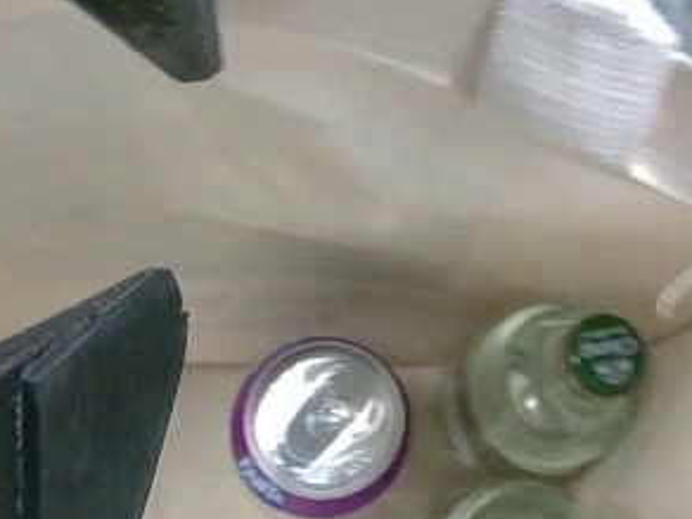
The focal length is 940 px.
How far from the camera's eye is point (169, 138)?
0.276 m

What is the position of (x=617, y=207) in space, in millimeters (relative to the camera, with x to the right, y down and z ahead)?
(62, -12, 208)

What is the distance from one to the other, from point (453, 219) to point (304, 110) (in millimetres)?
55

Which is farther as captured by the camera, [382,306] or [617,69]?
[382,306]

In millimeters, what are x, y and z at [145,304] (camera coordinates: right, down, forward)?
(-27, 6, 134)

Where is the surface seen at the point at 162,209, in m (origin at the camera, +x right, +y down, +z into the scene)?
(-0.061, -0.017, 0.327)

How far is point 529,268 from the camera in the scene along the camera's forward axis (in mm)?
285

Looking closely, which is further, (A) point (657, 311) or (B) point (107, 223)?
(B) point (107, 223)

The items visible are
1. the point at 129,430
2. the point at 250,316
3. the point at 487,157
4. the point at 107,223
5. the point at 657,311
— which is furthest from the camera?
the point at 250,316

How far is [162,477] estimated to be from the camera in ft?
1.412

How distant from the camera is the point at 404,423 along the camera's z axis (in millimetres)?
341

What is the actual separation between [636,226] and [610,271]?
0.043m

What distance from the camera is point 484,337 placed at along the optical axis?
359 mm

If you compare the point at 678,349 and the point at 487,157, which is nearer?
the point at 487,157

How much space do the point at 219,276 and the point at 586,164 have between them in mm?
208

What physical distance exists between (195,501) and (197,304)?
90 millimetres

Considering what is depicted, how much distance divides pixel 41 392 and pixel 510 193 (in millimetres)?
147

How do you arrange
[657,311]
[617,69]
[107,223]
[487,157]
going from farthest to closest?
[107,223] → [657,311] → [487,157] → [617,69]

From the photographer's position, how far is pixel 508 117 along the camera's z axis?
0.201 meters

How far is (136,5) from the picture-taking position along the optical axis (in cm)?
16.2

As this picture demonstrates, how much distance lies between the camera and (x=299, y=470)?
332 millimetres

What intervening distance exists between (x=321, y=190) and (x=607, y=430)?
13.0 centimetres

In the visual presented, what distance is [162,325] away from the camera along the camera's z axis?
142mm
